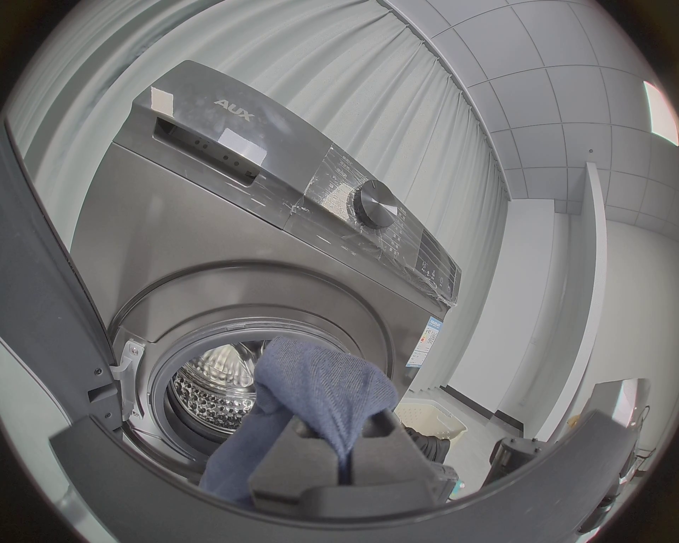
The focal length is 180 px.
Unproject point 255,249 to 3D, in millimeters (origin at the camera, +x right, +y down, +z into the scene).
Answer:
(-82, -20, 168)

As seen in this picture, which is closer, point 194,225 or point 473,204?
point 194,225

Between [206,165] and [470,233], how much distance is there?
6.038ft

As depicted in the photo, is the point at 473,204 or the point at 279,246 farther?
the point at 473,204

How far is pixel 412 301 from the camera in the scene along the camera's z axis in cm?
28.7

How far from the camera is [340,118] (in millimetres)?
733

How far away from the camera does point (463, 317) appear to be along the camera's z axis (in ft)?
5.306

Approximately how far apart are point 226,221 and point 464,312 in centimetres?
204.1

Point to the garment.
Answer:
(318,390)

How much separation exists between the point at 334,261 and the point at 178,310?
0.177 meters

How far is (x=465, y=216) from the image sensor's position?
1.327 meters

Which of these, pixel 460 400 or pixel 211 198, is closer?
pixel 211 198

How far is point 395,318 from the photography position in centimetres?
27.6

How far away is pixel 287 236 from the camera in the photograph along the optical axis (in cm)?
17.8

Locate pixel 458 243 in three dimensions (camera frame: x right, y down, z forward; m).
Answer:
(0.951, -0.224, 1.311)

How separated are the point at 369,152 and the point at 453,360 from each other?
7.212 feet

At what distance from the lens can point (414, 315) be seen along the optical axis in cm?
29.9

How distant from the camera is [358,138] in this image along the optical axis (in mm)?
788
